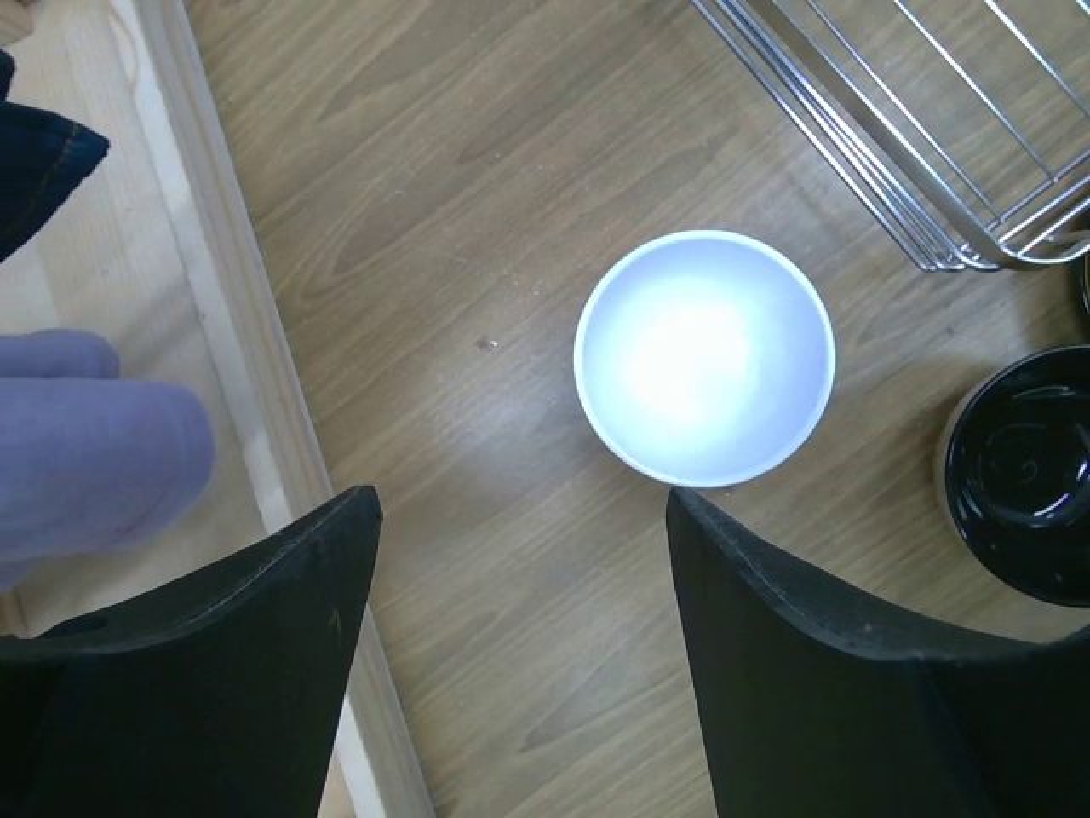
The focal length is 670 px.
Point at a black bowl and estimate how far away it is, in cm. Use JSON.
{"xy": [1015, 459], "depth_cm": 32.8}
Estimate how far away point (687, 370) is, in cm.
35.1
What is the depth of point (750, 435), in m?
0.327
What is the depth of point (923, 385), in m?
0.345
